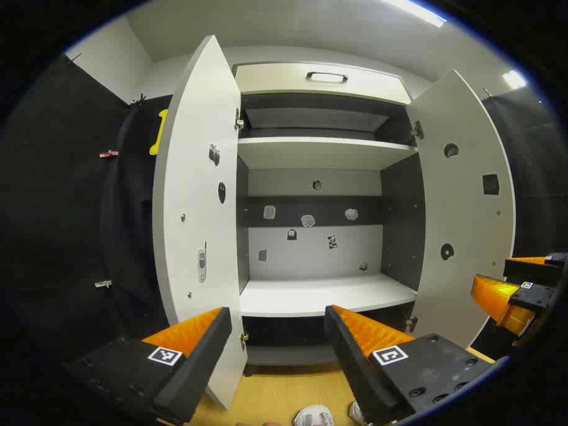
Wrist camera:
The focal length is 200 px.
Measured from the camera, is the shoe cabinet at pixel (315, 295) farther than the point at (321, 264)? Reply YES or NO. NO
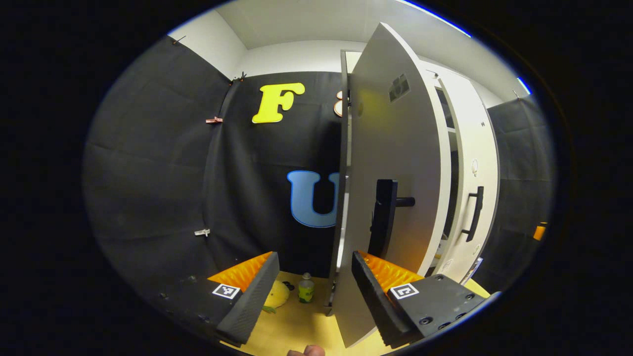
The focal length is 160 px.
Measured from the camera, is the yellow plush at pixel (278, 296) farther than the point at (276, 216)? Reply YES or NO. NO
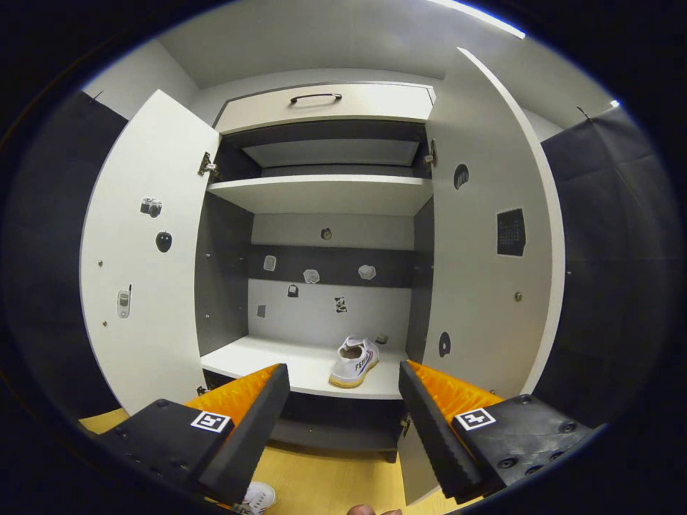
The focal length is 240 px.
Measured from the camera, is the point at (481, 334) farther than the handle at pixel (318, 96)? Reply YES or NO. NO
